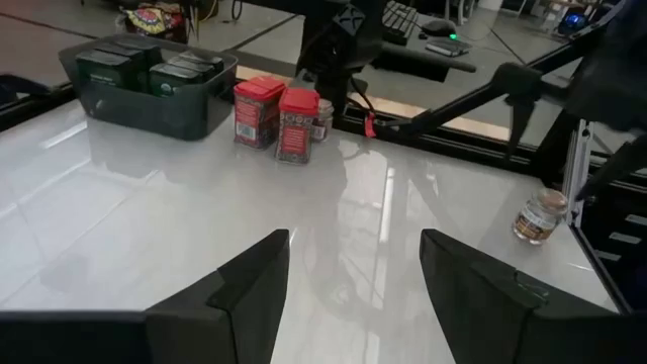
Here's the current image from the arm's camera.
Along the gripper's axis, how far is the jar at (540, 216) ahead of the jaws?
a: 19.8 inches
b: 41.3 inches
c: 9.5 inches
c
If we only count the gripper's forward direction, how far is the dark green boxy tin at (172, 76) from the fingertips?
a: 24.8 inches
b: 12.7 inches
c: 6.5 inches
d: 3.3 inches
b
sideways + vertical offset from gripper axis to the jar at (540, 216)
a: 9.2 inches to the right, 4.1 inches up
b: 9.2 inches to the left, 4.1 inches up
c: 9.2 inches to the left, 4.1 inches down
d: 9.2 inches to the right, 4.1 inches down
d
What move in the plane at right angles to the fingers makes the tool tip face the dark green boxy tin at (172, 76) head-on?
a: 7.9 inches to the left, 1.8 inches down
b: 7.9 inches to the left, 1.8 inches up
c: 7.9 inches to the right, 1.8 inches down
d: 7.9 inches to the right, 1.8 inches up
b
